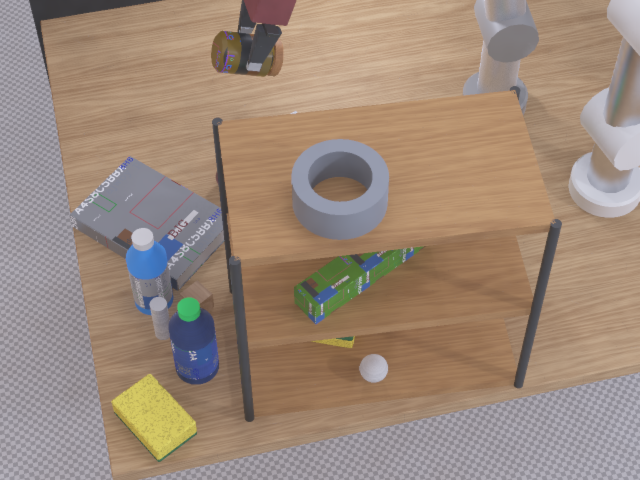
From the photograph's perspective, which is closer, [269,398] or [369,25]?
[269,398]

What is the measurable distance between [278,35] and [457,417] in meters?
1.067

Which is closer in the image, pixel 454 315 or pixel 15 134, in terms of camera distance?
pixel 454 315

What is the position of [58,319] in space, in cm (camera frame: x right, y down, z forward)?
(-55.9, 17.0, 281.2)

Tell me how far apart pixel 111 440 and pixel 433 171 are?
1.956ft

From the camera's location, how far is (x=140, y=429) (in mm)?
1791

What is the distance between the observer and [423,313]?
170.6 centimetres

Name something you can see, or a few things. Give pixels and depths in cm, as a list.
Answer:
- bottle [148,270]: 185.1 cm

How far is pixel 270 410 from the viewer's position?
1830mm

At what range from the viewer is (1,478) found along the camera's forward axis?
2592mm

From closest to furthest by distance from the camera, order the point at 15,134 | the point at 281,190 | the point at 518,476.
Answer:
the point at 281,190 < the point at 518,476 < the point at 15,134

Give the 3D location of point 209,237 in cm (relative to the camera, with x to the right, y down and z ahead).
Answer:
(-16.7, -0.4, 198.7)

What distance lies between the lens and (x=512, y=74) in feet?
6.851

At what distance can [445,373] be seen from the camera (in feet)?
6.111

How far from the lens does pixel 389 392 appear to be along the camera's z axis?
6.052ft

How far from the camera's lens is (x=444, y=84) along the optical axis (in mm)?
2212

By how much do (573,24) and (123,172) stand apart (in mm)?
831

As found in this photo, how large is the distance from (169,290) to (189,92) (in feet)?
1.400
